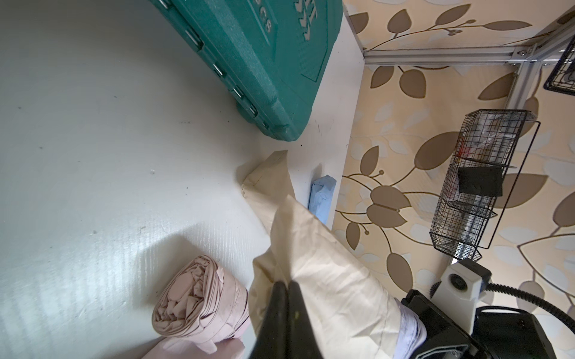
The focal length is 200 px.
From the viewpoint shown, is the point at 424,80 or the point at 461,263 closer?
the point at 461,263

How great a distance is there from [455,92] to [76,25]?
813 mm

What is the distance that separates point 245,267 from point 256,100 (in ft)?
0.742

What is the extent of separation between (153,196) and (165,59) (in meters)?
0.095

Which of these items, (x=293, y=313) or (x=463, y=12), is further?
(x=463, y=12)

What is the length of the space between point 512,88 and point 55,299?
903mm

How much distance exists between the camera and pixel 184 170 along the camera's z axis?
0.575 feet

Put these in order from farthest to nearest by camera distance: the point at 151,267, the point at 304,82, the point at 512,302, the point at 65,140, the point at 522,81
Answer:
the point at 512,302 → the point at 522,81 → the point at 304,82 → the point at 151,267 → the point at 65,140

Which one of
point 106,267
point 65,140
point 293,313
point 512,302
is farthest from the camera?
point 512,302

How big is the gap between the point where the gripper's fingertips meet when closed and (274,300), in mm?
18

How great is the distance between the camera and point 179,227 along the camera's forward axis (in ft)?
0.603

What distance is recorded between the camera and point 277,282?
92 mm

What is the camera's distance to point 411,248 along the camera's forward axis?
0.722 metres

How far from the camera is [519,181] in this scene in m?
0.561

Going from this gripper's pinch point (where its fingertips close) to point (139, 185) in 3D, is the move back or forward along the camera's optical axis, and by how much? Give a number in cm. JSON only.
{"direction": "forward", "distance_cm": 5.1}

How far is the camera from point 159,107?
14.6 centimetres

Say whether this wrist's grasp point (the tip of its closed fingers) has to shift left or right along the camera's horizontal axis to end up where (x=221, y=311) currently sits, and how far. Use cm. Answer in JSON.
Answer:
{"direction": "left", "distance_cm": 6.1}

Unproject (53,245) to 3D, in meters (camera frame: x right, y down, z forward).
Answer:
(-0.133, 0.035, 0.113)

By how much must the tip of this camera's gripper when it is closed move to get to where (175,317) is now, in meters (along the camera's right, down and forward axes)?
(-0.093, 0.058, 0.072)

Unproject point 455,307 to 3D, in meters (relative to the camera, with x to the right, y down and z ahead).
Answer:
(0.230, 0.164, 0.272)

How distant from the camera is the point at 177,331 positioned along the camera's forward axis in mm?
159

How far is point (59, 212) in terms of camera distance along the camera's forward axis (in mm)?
112

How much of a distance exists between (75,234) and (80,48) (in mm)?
99

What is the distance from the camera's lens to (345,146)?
66.9cm

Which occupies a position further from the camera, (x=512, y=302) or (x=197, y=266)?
(x=512, y=302)

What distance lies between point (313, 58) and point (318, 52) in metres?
0.013

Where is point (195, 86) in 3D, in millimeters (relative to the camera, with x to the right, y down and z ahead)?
(-76, -72, 167)
